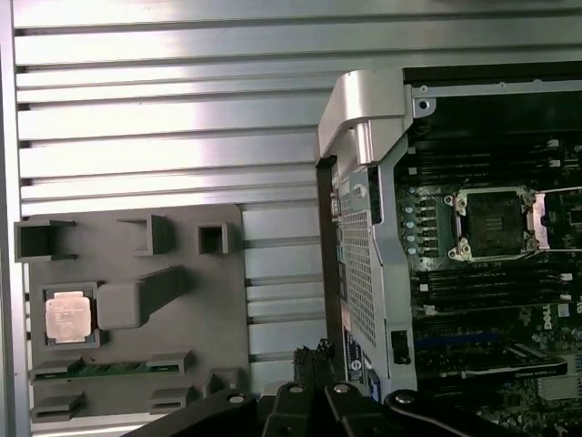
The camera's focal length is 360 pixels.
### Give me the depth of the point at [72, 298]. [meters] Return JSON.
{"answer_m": 0.351}

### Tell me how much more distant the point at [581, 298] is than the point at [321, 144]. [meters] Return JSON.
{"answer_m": 0.051}

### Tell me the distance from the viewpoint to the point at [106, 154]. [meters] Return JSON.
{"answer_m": 0.378}

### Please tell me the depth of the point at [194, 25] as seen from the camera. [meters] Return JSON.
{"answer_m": 0.384}

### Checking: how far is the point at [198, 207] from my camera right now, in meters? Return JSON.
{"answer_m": 0.374}

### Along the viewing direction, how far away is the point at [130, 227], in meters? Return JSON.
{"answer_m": 0.370}

